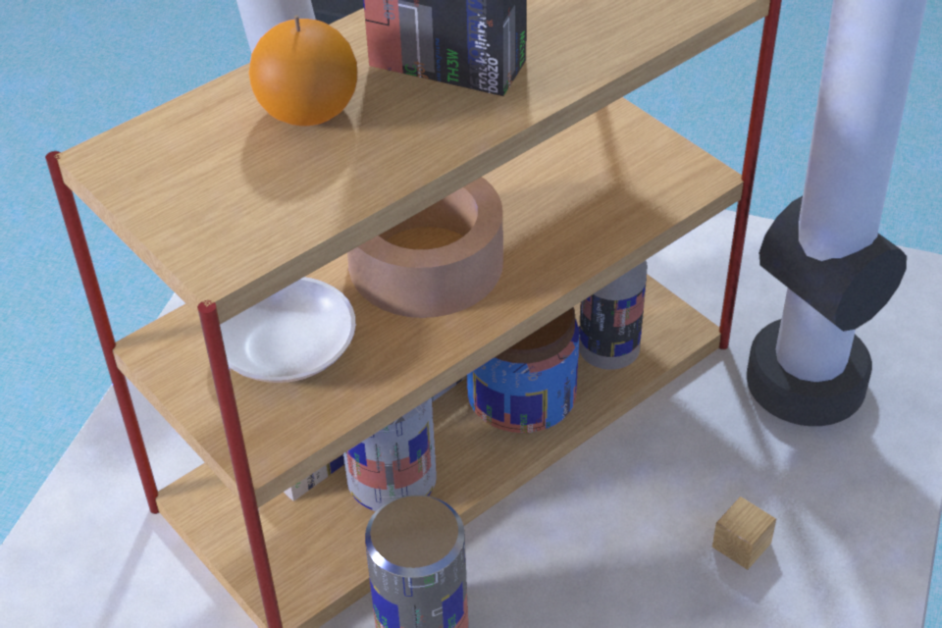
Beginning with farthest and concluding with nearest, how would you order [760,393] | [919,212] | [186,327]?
[919,212] > [760,393] > [186,327]

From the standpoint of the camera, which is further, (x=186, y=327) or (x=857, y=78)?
(x=186, y=327)

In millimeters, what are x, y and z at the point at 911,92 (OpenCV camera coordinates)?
(829, -417, 2748)

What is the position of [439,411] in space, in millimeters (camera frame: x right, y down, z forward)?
(-26, 78, 1169)

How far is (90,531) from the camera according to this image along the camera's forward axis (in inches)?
43.95

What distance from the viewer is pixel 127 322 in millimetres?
2369

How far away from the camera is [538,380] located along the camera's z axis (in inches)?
43.39

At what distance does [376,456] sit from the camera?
1.046 meters

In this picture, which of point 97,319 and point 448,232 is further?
point 448,232

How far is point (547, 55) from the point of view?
93.9cm

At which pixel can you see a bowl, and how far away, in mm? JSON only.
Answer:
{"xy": [289, 333], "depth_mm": 997}

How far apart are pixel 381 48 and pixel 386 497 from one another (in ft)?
1.125

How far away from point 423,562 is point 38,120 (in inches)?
80.04

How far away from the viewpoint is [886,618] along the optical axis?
1048mm

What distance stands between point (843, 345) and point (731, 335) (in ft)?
0.418

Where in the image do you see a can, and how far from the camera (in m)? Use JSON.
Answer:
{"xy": [417, 564], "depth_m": 0.942}

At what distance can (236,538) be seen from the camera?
3.567ft

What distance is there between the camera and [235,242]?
82.1cm

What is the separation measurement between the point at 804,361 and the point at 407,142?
42.6cm
